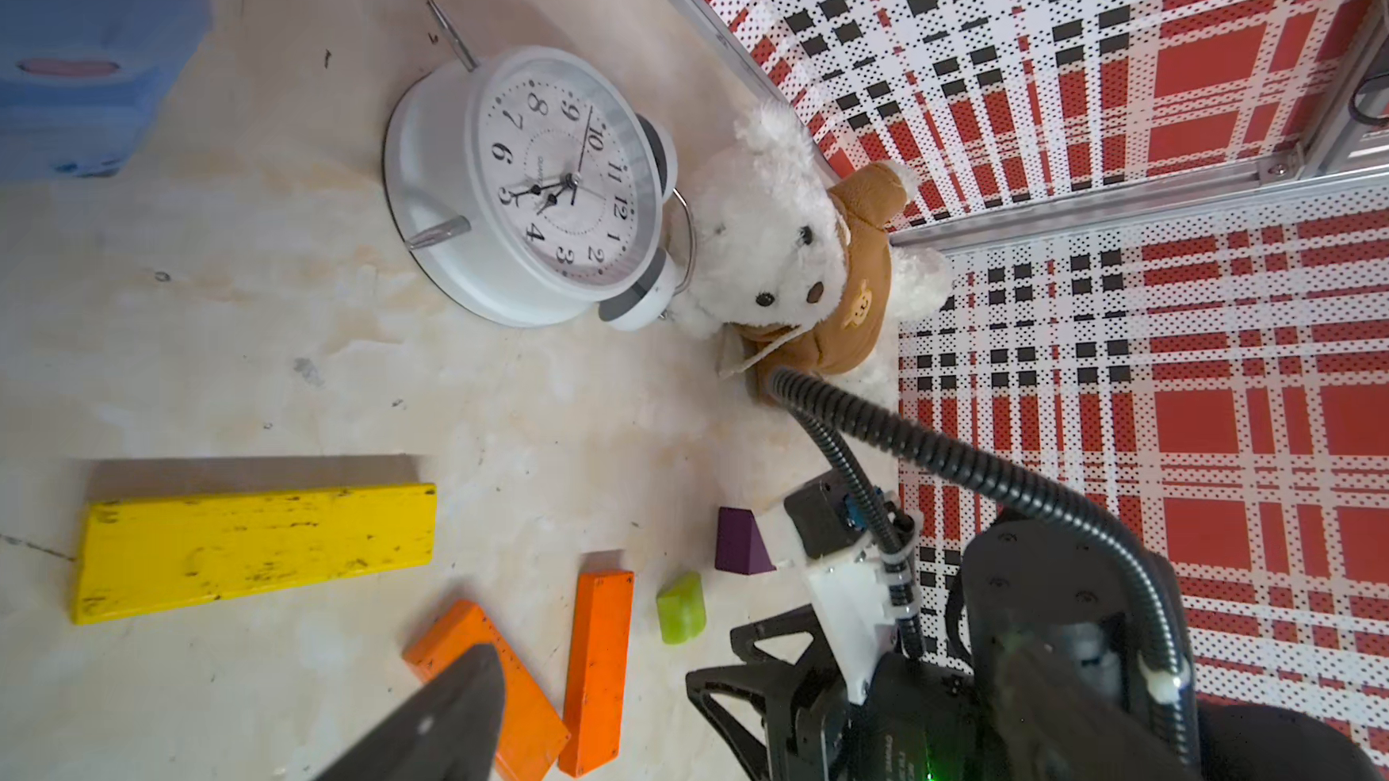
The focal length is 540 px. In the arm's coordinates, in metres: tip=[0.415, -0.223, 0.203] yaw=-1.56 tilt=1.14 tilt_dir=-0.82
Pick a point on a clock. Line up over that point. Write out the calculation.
Clock: pixel (529, 171)
Where the gripper would land: (331, 584)
Offset right in the image ≈ 0.038 m
Offset up in the image ≈ 0.153 m
Image right, in the arm's axes = (cos(yaw), sin(yaw)) = (cos(-1.56), sin(-1.56)) = (0.011, -1.000)
Image up, in the arm's axes = (-sin(yaw), cos(yaw)) = (1.000, 0.011)
Move = offset right * image right + offset up * image up = 0.038 * (0.011, -1.000) + 0.153 * (1.000, 0.011) = (0.153, -0.036) m
Target = tip + move = (0.415, -0.223) + (0.153, -0.036) = (0.568, -0.259) m
Distance to move = sqrt(0.153^2 + (-0.036)^2) = 0.157 m
Lined up before the move (within 0.02 m)? 0.157 >= 0.02, so no
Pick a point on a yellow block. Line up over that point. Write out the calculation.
Yellow block: pixel (169, 551)
Where the gripper would land: (331, 584)
Offset right in the image ≈ -0.041 m
Offset up in the image ≈ 0.014 m
Image right, in the arm's axes = (cos(yaw), sin(yaw)) = (cos(-1.56), sin(-1.56)) = (0.011, -1.000)
Image up, in the arm's axes = (-sin(yaw), cos(yaw)) = (1.000, 0.011)
Move = offset right * image right + offset up * image up = -0.041 * (0.011, -1.000) + 0.014 * (1.000, 0.011) = (0.014, 0.041) m
Target = tip + move = (0.415, -0.223) + (0.014, 0.041) = (0.429, -0.182) m
Distance to move = sqrt(0.014^2 + 0.041^2) = 0.043 m
Lined up before the move (within 0.02 m)? 0.043 >= 0.02, so no
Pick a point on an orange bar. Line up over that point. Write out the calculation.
Orange bar: pixel (602, 604)
Where the gripper would land: (331, 584)
Offset right in the image ≈ 0.126 m
Offset up in the image ≈ -0.026 m
Image right, in the arm's axes = (cos(yaw), sin(yaw)) = (cos(-1.56), sin(-1.56)) = (0.011, -1.000)
Image up, in the arm's axes = (-sin(yaw), cos(yaw)) = (1.000, 0.011)
Move = offset right * image right + offset up * image up = 0.126 * (0.011, -1.000) + (-0.026) * (1.000, 0.011) = (-0.025, -0.126) m
Target = tip + move = (0.415, -0.223) + (-0.025, -0.126) = (0.390, -0.349) m
Distance to move = sqrt((-0.025)^2 + (-0.126)^2) = 0.128 m
Lined up before the move (within 0.02 m)? 0.128 >= 0.02, so no
